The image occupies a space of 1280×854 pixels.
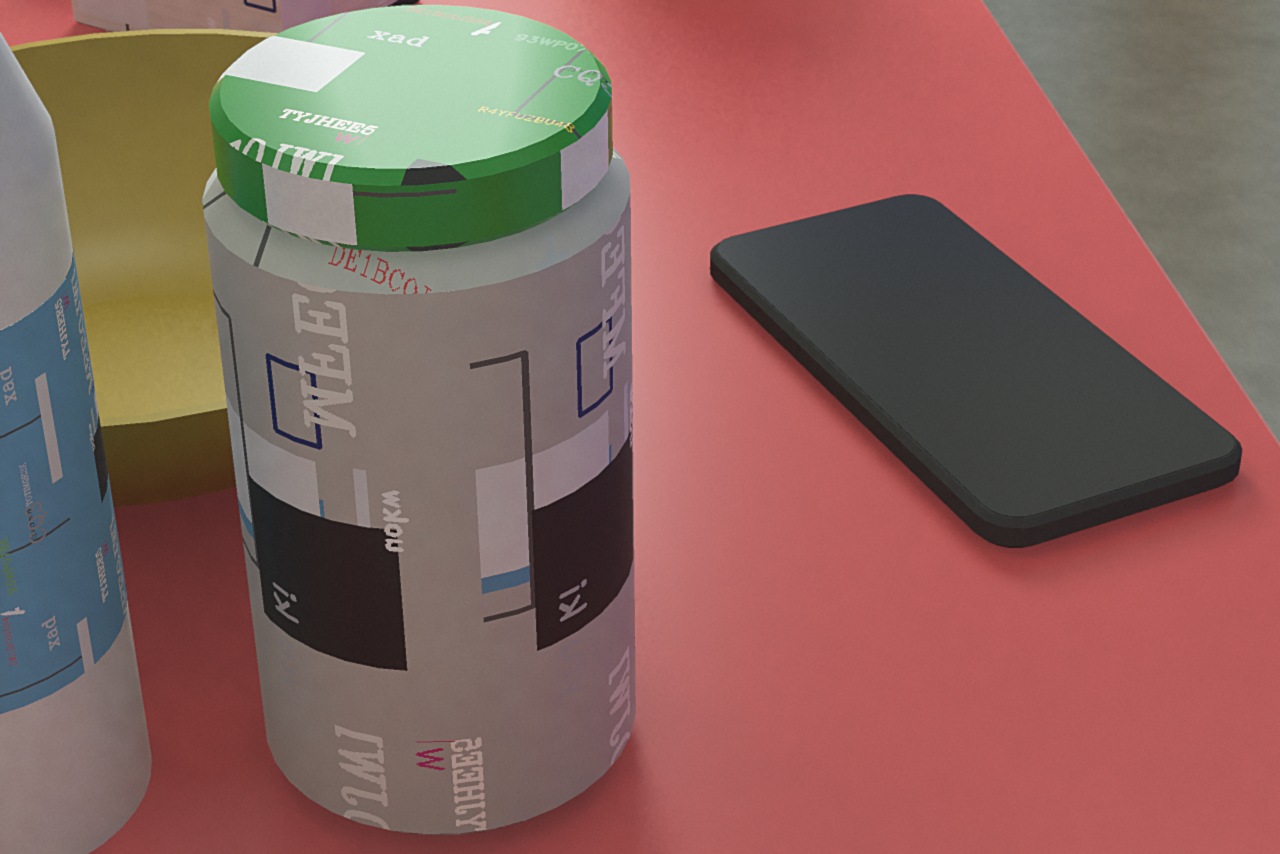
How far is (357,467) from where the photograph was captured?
0.41 m

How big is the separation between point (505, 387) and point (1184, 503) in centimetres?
21.0

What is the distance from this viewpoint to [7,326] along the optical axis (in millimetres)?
396

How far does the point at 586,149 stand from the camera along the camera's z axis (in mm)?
398

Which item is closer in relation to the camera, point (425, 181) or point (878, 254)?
point (425, 181)

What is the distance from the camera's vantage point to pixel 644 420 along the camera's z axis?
1.908 feet

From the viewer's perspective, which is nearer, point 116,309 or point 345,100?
point 345,100

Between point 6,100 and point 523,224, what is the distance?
0.280 feet

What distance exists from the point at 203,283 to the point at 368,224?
0.25m

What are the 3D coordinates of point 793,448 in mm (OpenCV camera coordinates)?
(36, 5, 571)

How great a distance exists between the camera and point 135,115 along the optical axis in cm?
64.6

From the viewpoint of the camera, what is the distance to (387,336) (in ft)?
1.29

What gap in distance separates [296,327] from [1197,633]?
21.6cm

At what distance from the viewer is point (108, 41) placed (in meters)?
0.64

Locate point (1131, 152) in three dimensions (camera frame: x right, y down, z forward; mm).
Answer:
(507, -283, 2500)

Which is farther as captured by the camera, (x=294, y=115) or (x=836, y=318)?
(x=836, y=318)

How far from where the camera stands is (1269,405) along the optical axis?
209.7cm

